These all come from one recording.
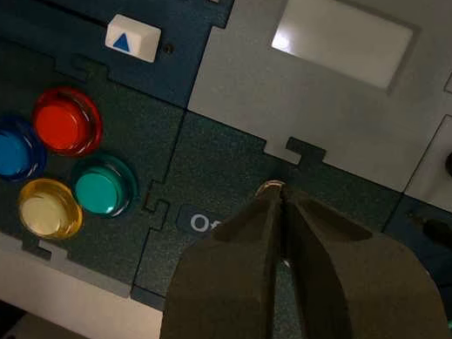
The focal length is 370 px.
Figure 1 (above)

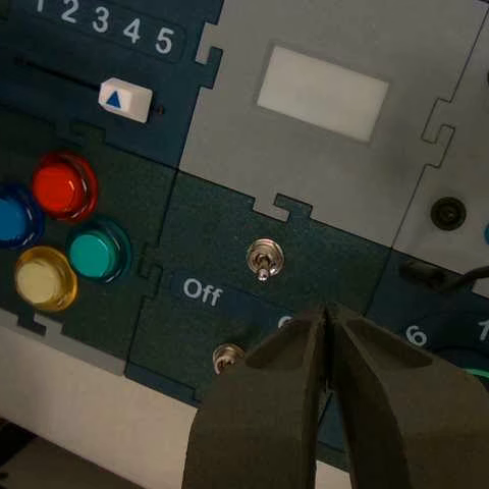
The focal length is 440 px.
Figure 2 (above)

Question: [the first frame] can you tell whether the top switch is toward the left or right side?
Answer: Left.

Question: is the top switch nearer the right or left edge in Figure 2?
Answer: Left.

